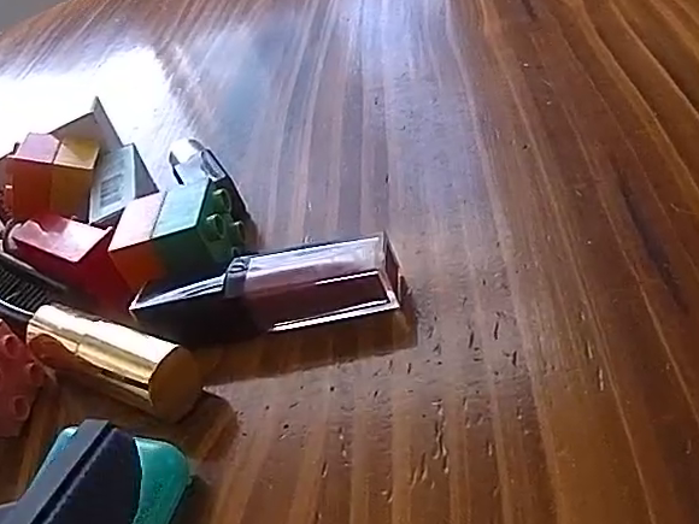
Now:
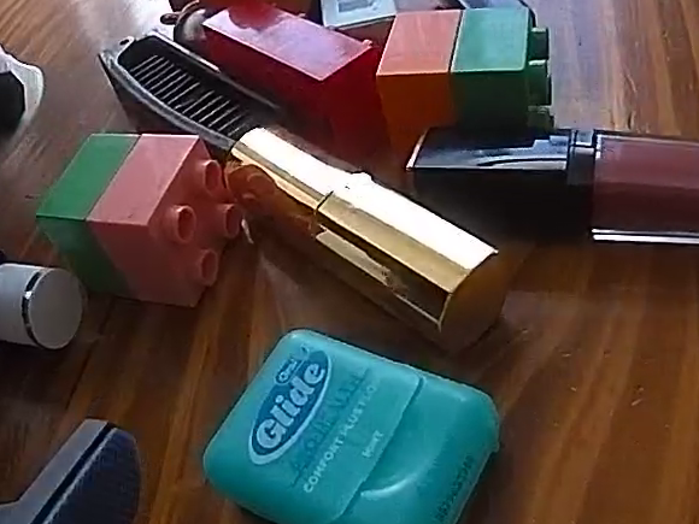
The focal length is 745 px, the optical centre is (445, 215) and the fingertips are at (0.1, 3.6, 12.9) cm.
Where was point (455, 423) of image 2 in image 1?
[150, 464]
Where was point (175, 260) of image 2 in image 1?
out of view
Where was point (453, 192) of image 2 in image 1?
[163, 320]
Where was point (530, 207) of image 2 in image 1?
[211, 320]
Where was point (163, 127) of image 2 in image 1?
out of view
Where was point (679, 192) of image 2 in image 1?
[301, 286]
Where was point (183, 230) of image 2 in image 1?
out of view
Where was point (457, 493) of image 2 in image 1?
[162, 511]
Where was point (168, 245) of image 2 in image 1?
out of view
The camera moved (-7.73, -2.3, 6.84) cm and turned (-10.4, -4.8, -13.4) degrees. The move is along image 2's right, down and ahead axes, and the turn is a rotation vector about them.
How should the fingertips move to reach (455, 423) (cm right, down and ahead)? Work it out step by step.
In image 1: (150, 464)
Lens distortion: too large to triangulate
Estimated depth ≈ 13.1 cm
Right of the camera = (x - centre x) × depth / focal length = (455 - 445) × 13.1 / 745 = 0.2 cm
Down from the camera = (y - centre y) × depth / focal length = (423 - 215) × 13.1 / 745 = 3.7 cm
Offset = (right, down, depth) - fingertips = (0.2, 3.7, 13.1) - (0.1, 3.6, 12.9) = (0.1, 0.1, 0.2) cm
Would the fingertips close on that exact spot? yes
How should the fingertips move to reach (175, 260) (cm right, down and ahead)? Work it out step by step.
In image 1: out of view, so can't triangulate
Estimated depth ≈ 17.0 cm
Right of the camera ≈ -6.5 cm
Down from the camera ≈ 1.1 cm
Offset = (right, down, depth) - fingertips = (-6.5, 1.1, 17.0) - (0.1, 3.6, 12.9) = (-6.6, -2.5, 4.1) cm
Would the fingertips close on that exact spot? no
